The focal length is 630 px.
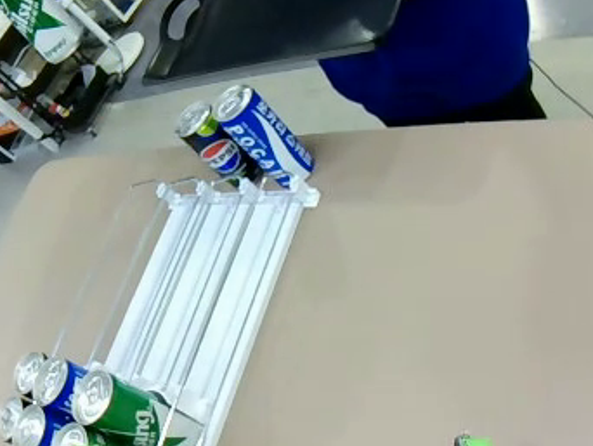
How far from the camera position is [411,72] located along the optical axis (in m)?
0.936

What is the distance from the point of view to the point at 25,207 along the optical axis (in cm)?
112.9

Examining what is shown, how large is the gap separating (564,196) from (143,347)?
49.5 centimetres

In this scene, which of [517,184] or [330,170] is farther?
[330,170]

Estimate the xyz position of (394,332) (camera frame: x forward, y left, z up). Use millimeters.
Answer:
(562, -89, -99)

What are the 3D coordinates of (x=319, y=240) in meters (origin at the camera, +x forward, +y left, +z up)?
(0.670, -0.025, -0.018)

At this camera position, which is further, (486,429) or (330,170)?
(330,170)

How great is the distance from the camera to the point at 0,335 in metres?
0.941

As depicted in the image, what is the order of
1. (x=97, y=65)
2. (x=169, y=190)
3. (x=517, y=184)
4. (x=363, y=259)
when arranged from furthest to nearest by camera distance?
(x=97, y=65) → (x=169, y=190) → (x=363, y=259) → (x=517, y=184)

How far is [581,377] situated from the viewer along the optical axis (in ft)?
1.465

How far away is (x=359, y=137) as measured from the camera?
71.8 cm

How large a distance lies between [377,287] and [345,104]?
1.656 metres

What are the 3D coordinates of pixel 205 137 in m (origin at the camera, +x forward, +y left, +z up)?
(0.715, 0.104, 0.098)

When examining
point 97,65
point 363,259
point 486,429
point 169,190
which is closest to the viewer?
point 486,429

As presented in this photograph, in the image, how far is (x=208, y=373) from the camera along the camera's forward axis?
2.121 ft

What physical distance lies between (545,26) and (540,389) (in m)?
1.772

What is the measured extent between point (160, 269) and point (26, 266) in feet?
1.203

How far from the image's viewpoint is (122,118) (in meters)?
3.051

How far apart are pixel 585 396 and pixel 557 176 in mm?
211

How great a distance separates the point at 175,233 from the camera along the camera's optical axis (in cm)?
79.8

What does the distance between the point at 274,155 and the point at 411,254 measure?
19.6cm

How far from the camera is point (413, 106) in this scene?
1048 millimetres
